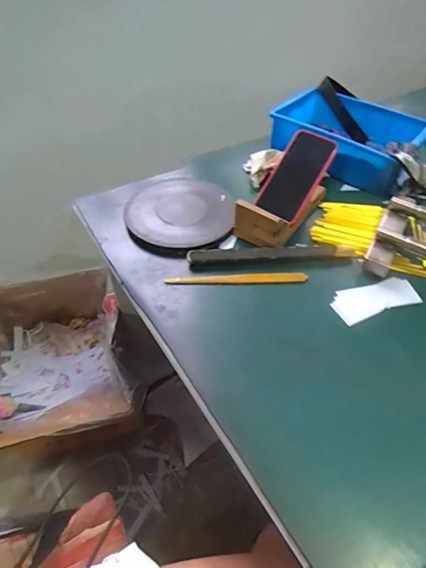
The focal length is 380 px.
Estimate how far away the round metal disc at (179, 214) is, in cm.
68.5
